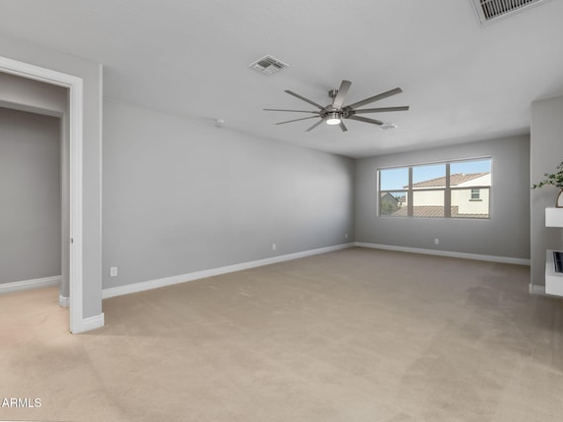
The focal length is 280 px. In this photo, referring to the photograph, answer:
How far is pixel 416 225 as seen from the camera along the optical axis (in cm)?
707

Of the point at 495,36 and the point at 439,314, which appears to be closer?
the point at 495,36

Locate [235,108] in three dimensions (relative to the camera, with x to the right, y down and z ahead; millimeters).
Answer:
(-670, -1495, 4037)

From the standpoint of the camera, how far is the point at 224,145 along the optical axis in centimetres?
497

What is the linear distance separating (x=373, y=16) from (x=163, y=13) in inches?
61.5

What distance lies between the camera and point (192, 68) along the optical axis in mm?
2893

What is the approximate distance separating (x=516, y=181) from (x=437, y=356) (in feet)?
17.5

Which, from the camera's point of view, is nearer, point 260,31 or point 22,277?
point 260,31

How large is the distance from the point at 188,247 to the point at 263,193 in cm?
190

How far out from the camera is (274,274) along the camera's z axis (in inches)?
192

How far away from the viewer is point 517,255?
18.6 feet

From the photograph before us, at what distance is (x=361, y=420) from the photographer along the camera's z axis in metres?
1.52

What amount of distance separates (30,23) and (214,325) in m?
2.97

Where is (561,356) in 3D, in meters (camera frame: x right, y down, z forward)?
(2.21, 1.15, 2.15)

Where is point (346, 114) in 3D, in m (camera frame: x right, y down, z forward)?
(0.76, -1.13, 3.22)

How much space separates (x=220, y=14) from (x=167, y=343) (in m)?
2.68

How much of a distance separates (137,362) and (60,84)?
8.45ft

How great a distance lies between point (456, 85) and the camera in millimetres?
3255

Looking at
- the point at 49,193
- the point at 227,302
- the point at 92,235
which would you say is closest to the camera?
the point at 92,235

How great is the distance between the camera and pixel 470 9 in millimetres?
1986

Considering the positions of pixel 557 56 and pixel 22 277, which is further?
pixel 22 277

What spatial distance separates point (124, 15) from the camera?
2.09m

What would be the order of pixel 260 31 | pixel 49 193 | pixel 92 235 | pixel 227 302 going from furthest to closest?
1. pixel 49 193
2. pixel 227 302
3. pixel 92 235
4. pixel 260 31
